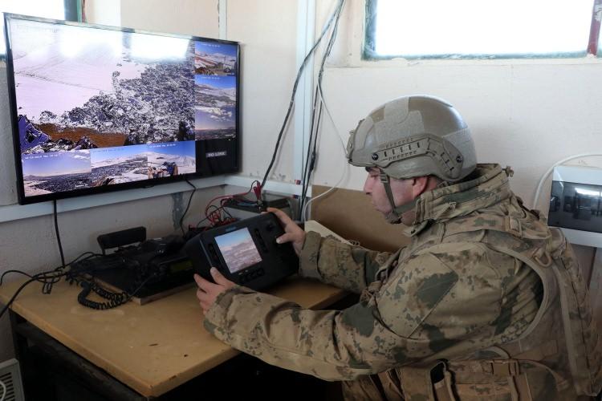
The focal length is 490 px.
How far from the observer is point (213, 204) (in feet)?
7.08

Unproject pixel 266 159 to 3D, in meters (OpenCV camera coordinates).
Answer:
(-0.15, -0.17, 2.08)

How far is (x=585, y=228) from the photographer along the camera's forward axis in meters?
1.39

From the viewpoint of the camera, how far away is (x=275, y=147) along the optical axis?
2.04 metres

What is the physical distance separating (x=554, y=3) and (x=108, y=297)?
1.52 m

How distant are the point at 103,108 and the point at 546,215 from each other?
142cm

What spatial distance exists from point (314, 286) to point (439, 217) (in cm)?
54

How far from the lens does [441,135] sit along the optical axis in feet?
3.73

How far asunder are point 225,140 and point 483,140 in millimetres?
1023

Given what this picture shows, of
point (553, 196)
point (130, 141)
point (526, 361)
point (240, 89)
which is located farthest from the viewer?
point (240, 89)

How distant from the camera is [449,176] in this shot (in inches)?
44.9

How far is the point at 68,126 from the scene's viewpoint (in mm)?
1494

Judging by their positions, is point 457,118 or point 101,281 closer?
point 457,118

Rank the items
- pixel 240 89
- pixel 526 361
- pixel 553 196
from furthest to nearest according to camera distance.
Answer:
1. pixel 240 89
2. pixel 553 196
3. pixel 526 361

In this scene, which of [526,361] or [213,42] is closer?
[526,361]

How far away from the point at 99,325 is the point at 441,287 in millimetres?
834

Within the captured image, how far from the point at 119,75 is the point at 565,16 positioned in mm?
1381

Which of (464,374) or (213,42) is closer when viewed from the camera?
(464,374)

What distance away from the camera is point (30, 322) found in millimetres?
1351

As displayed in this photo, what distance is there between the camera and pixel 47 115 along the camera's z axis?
56.8 inches

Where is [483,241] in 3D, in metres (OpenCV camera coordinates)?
(0.39, 0.09, 1.05)

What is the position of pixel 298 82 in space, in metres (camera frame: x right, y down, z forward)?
(-0.01, -0.46, 1.91)

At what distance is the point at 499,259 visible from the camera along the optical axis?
1024mm
